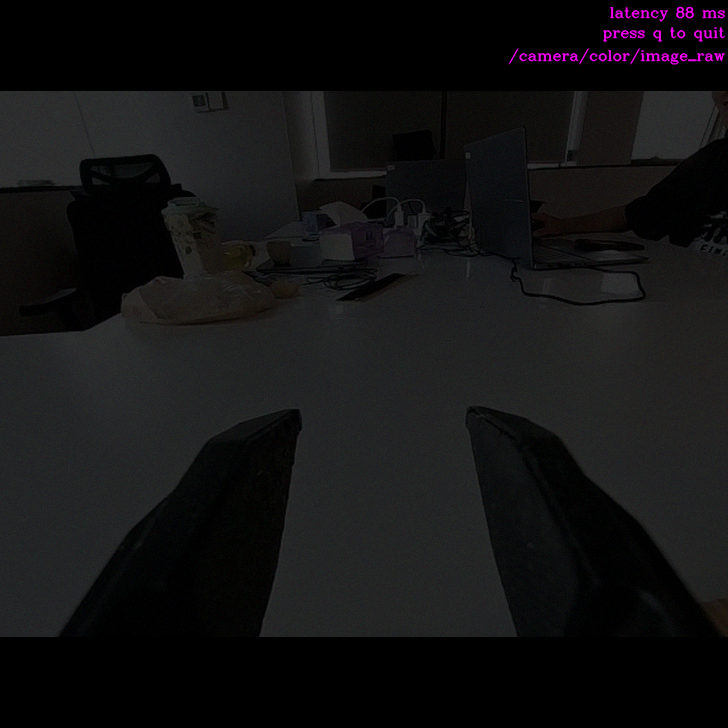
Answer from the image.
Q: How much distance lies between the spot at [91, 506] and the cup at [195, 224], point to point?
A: About 0.548 m apart.
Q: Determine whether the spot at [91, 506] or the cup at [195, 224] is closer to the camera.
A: The spot at [91, 506] is nearer.
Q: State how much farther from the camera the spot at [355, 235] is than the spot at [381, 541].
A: The spot at [355, 235] sits 0.698 m further back.
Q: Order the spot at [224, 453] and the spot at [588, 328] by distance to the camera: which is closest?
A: The spot at [224, 453], by the look of it.
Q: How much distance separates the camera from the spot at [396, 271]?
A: I'd estimate 0.876 m.
